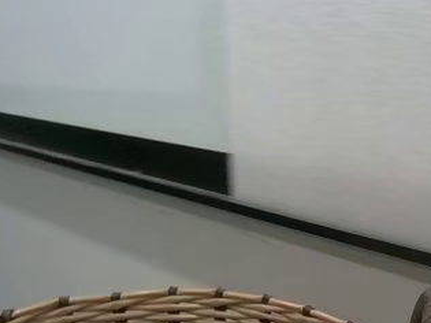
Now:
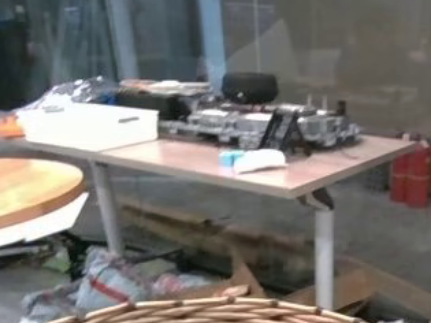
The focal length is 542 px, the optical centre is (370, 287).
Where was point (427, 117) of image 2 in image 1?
hidden
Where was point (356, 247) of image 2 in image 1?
hidden
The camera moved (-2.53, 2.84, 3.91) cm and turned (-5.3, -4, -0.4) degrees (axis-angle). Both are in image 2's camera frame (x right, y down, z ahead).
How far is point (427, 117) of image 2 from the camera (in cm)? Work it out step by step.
In image 1: hidden, so can't triangulate
Depth ≈ 180.8 cm
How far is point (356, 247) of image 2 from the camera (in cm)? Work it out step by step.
In image 1: hidden, so can't triangulate
Depth ≈ 213.4 cm
